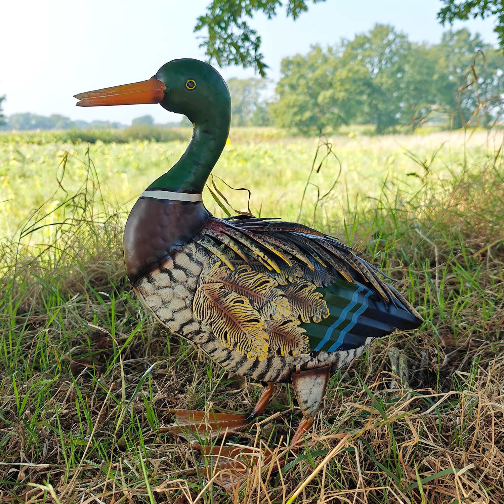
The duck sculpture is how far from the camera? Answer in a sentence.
It's roughly 0.761 m from the lens.
